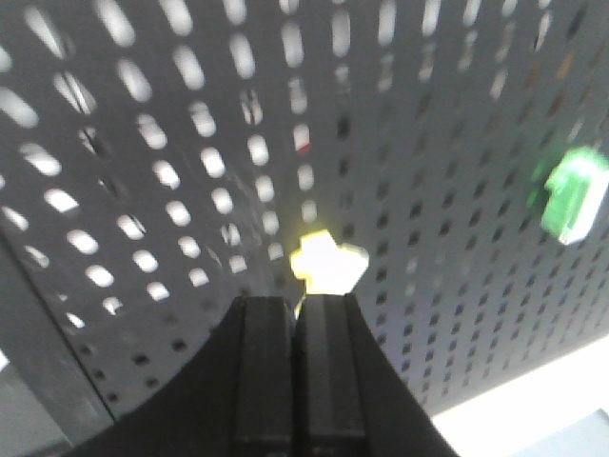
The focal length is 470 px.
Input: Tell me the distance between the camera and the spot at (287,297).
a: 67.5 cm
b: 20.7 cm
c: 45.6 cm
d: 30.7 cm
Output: b
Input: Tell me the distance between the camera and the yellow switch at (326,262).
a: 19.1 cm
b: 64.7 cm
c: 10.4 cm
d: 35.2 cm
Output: a
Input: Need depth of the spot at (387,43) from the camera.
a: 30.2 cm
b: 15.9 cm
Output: b
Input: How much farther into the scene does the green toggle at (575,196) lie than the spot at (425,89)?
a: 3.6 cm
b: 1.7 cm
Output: a
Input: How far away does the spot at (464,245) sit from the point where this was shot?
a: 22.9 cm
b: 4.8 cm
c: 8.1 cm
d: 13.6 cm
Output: a
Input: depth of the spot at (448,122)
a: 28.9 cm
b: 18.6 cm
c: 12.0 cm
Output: b
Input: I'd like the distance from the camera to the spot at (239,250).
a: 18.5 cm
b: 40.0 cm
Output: a
